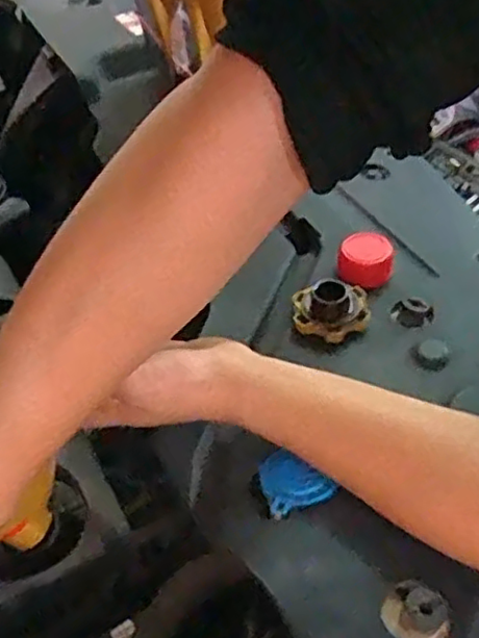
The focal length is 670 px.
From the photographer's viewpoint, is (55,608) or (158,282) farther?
(55,608)

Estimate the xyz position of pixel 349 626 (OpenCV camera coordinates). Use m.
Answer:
(0.059, 0.166, 0.345)

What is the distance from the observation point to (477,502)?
13.05 inches

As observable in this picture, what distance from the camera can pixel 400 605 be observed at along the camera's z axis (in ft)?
1.131

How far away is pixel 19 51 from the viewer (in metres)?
1.112

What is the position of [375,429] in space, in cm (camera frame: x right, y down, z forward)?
(7.9, 6.4, 38.1)

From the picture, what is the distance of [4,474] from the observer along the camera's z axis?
346mm

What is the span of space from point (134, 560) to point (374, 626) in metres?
0.234

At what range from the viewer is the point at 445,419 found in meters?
0.378

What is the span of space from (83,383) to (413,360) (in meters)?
0.265

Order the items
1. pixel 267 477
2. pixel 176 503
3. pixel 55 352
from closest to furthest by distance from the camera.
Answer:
pixel 55 352
pixel 267 477
pixel 176 503

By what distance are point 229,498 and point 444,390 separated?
17.4 cm

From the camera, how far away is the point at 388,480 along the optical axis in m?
0.362

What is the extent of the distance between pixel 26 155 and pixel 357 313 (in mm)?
613

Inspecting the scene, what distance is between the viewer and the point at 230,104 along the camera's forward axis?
0.941 ft

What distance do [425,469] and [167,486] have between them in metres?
0.263

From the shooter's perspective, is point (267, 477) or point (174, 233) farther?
point (267, 477)

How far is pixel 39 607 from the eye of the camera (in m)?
0.487

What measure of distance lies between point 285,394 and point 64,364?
0.464 feet

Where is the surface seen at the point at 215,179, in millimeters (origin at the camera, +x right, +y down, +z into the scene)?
(-10, -58, 292)

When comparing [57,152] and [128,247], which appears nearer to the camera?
[128,247]

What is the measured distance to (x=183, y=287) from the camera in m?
0.314

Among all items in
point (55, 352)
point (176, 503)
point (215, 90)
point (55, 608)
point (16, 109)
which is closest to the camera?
point (215, 90)
